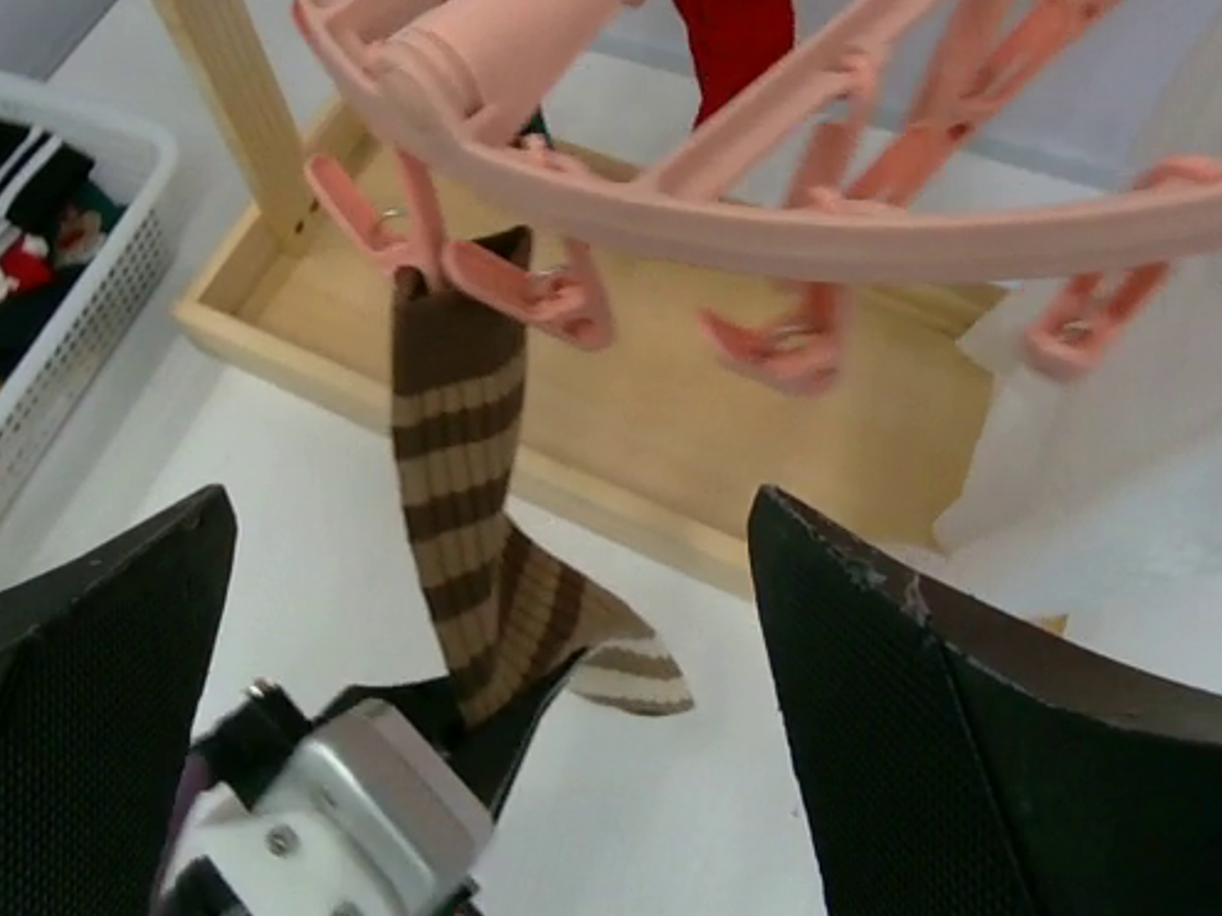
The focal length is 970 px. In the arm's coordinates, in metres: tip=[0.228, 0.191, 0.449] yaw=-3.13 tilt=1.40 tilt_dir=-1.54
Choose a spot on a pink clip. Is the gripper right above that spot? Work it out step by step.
Pink clip: at (564, 299)
Where the gripper would land: (571, 806)
Gap right in the image ≈ 0.011 m
Gap up in the image ≈ 0.078 m
Image right, in the arm's axes = (cos(yaw), sin(yaw)) = (cos(-3.13), sin(-3.13)) = (-1.000, -0.012)
Image up, in the arm's axes = (-sin(yaw), cos(yaw)) = (0.012, -1.000)
Move = gap right * image right + gap up * image up = 0.011 * (-1.000, -0.012) + 0.078 * (0.012, -1.000) = (-0.010, -0.078) m
New position = tip + move = (0.228, 0.191) + (-0.010, -0.078) = (0.218, 0.113) m
Distance to move = sqrt((-0.010)^2 + (-0.078)^2) = 0.079 m
Lined up (within 0.02 m)? 0.079 >= 0.02, so no
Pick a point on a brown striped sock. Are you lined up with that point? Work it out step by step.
Brown striped sock: at (514, 608)
Where the gripper would land: (571, 806)
Gap right in the image ≈ -0.010 m
Gap up in the image ≈ 0.032 m
Image right, in the arm's axes = (cos(yaw), sin(yaw)) = (cos(-3.13), sin(-3.13)) = (-1.000, -0.012)
Image up, in the arm's axes = (-sin(yaw), cos(yaw)) = (0.012, -1.000)
Move = gap right * image right + gap up * image up = -0.010 * (-1.000, -0.012) + 0.032 * (0.012, -1.000) = (0.010, -0.032) m
New position = tip + move = (0.228, 0.191) + (0.010, -0.032) = (0.238, 0.159) m
Distance to move = sqrt(0.010^2 + (-0.032)^2) = 0.034 m
Lined up (within 0.02 m)? 0.034 >= 0.02, so no
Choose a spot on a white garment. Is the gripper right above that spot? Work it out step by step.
White garment: at (1129, 477)
Where the gripper would land: (571, 806)
Gap right in the image ≈ 0.196 m
Gap up in the image ≈ 0.072 m
Image right, in the arm's axes = (cos(yaw), sin(yaw)) = (cos(-3.13), sin(-3.13)) = (-1.000, -0.012)
Image up, in the arm's axes = (-sin(yaw), cos(yaw)) = (0.012, -1.000)
Move = gap right * image right + gap up * image up = 0.196 * (-1.000, -0.012) + 0.072 * (0.012, -1.000) = (-0.195, -0.074) m
New position = tip + move = (0.228, 0.191) + (-0.195, -0.074) = (0.033, 0.117) m
Distance to move = sqrt((-0.195)^2 + (-0.074)^2) = 0.209 m
Lined up (within 0.02 m)? 0.209 >= 0.02, so no
